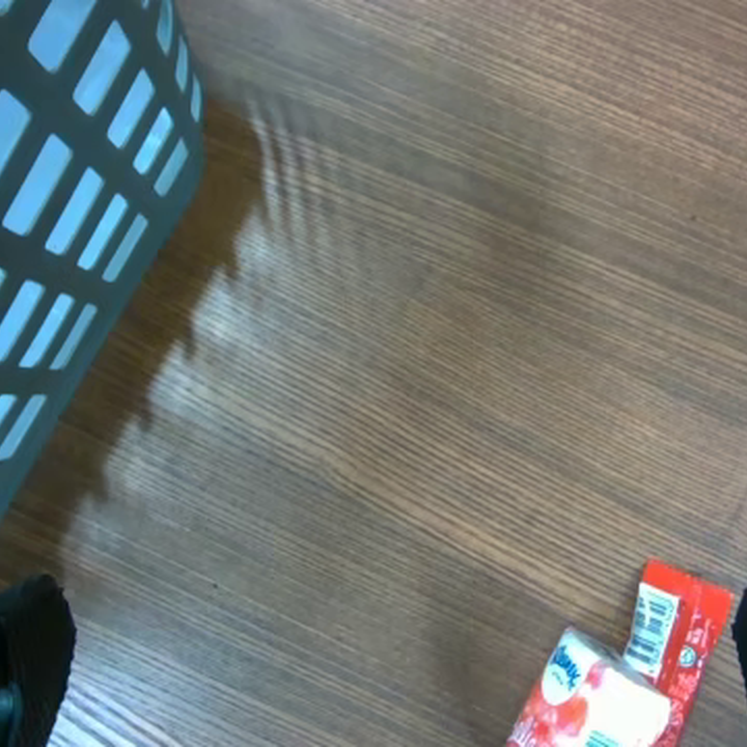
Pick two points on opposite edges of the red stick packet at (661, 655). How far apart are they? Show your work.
Physical size ≈ 3.0 cm
Edge pixels: (628, 642), (702, 671)
Size in the image = √((702 − 628)² + (671 − 642)²) = 79 px
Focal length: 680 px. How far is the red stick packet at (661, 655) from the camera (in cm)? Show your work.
Distance from the camera = focal length × physical size ÷ size in the image = 680 × 3.0 ÷ 79 = 25.8 cm
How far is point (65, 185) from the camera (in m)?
0.18
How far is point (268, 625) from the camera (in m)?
0.28
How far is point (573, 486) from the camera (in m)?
0.28
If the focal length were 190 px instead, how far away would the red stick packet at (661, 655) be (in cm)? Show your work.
Distance from the camera = focal length × physical size ÷ size in the image = 190 × 3.0 ÷ 79 = 7.2 cm
